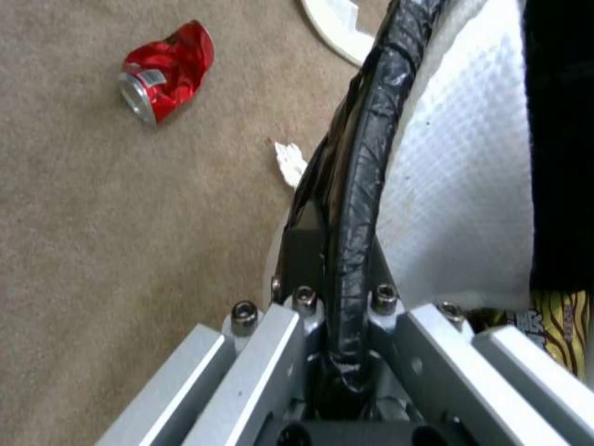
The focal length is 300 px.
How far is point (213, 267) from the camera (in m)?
0.390
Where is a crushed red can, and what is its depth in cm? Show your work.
Position in the image: (161, 75)
Endpoints: (126, 101), (210, 38)
Span in the image = √((210 − 126)² + (101 − 38)²) = 105 px
True span ≈ 12.7 cm
Depth = focal length × true span / span in the image = 300 × 12.7 / 105 = 36.3 cm
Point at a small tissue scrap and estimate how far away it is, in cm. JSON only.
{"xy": [289, 158], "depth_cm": 50.1}
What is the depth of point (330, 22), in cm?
63.9
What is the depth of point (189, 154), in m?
0.408
